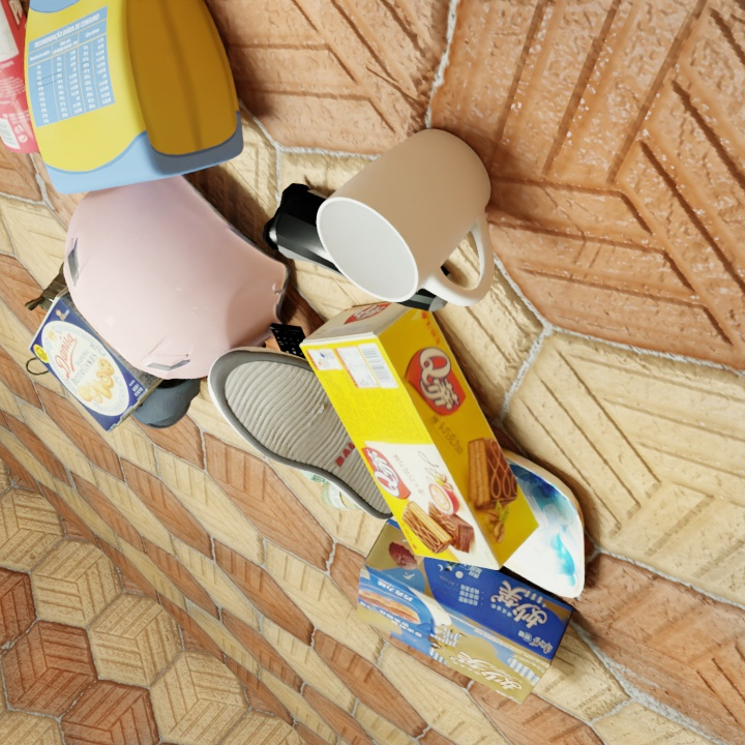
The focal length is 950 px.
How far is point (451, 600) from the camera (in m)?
0.972
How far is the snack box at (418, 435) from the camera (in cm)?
80.6
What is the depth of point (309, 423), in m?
0.889
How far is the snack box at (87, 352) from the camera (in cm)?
109.2
